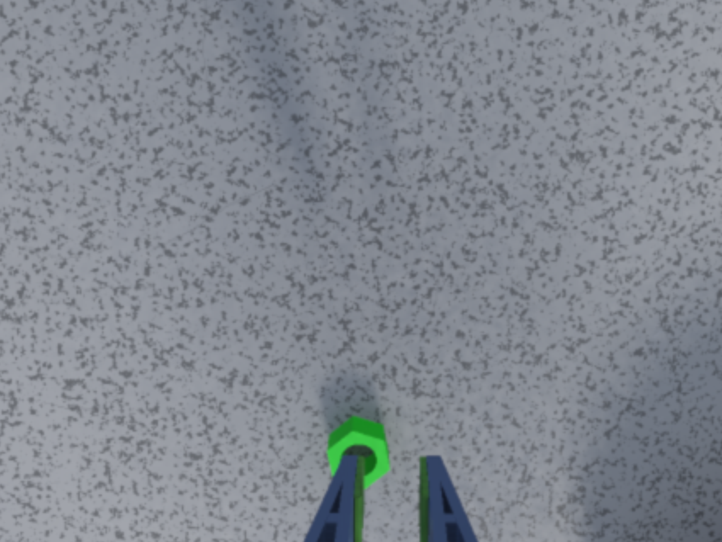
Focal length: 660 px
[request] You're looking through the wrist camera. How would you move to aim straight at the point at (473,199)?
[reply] 2.2 cm right, 6.0 cm up
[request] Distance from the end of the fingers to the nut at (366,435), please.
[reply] Around 3.0 cm
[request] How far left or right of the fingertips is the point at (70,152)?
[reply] 8.3 cm left
